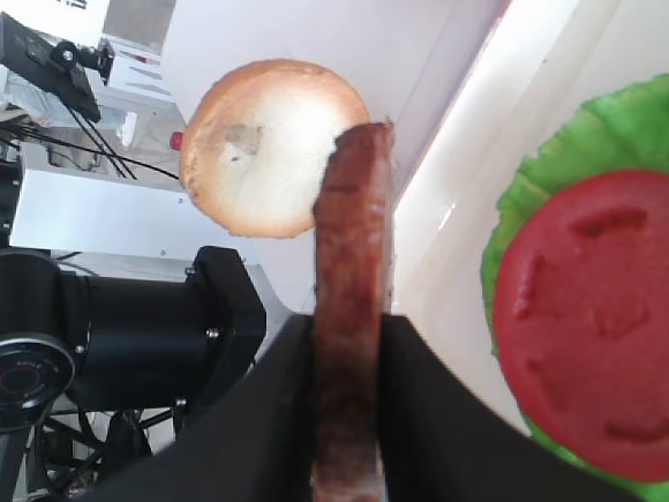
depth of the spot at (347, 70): 33 cm
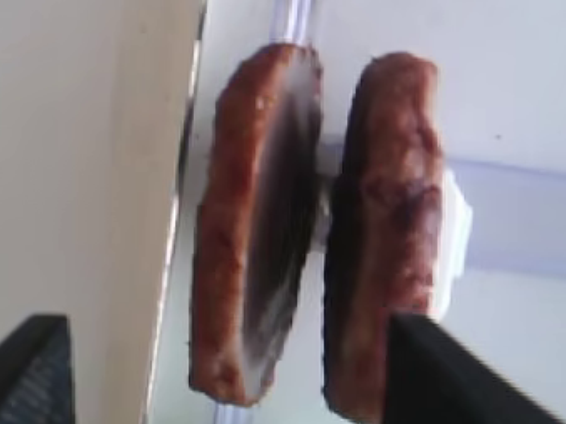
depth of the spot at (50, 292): 26 cm
